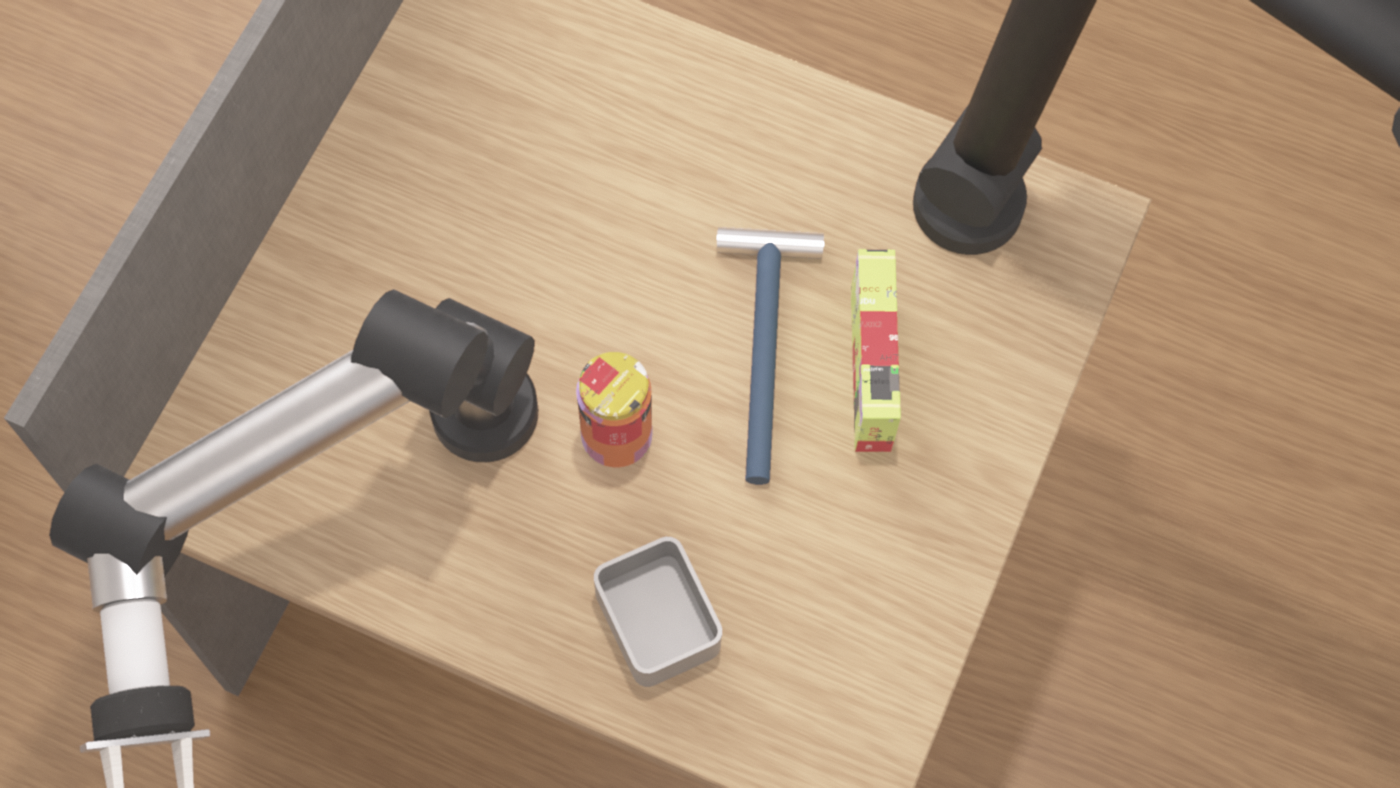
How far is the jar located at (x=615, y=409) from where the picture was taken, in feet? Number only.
6.3
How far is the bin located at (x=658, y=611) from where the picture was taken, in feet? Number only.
6.5
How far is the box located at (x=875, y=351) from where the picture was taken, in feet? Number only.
6.6
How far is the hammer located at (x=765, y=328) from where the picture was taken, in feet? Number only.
6.8
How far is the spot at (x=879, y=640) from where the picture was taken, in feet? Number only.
6.5
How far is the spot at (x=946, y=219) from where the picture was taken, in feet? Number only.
7.0
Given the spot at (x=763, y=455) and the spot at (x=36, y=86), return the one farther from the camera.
spot at (x=36, y=86)
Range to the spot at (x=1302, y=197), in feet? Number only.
9.8
